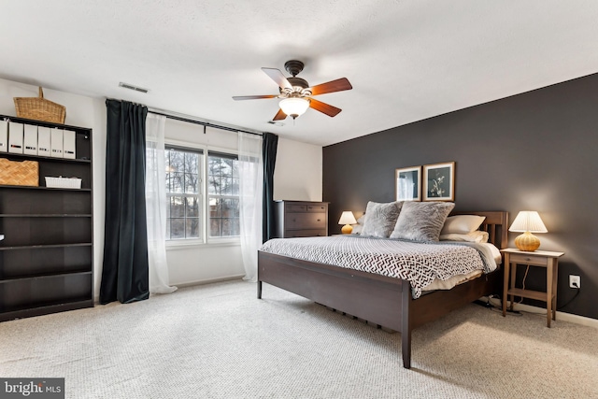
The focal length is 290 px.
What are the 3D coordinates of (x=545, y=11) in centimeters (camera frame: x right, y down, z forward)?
(162, -123, 188)

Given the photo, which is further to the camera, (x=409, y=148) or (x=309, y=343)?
(x=409, y=148)

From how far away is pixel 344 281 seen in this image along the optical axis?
246 centimetres

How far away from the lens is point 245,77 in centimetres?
282

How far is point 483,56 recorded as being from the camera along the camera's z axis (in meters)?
2.43

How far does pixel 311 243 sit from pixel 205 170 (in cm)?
219

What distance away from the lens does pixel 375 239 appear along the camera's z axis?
11.3 ft

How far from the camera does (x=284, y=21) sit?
6.53 ft

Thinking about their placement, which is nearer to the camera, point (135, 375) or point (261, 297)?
point (135, 375)

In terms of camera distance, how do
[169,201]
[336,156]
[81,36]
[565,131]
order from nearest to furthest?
1. [81,36]
2. [565,131]
3. [169,201]
4. [336,156]

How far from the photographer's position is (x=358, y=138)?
16.6ft

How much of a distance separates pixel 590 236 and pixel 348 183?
3176mm

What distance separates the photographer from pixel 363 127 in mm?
4484

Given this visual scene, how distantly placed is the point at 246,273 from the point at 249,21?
11.4 ft

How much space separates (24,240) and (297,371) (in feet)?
10.3

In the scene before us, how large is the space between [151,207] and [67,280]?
1172mm

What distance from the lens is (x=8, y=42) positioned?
2.27 m

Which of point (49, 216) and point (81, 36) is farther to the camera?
point (49, 216)

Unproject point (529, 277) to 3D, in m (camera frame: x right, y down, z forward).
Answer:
(2.54, 0.87, 3.15)

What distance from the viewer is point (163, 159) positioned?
3.80 m

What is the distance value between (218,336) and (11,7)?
9.09 feet

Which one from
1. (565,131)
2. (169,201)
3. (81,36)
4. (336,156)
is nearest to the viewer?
(81,36)

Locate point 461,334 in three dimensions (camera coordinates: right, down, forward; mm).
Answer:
(1420, 1187, 2500)
